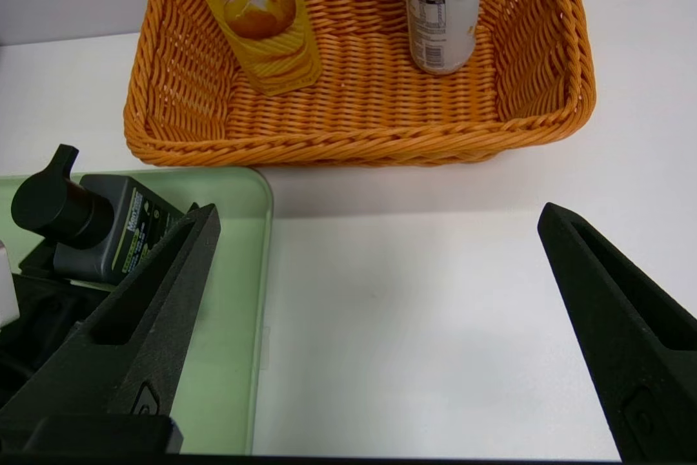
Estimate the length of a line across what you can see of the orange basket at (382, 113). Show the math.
Real size ≈ 29.5 cm
Edge pixels: (130, 82), (594, 82)
Size in the image = 594 − 130 = 464 px
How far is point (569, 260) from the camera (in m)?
0.10
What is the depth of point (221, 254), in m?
0.33
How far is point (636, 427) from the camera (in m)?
0.07
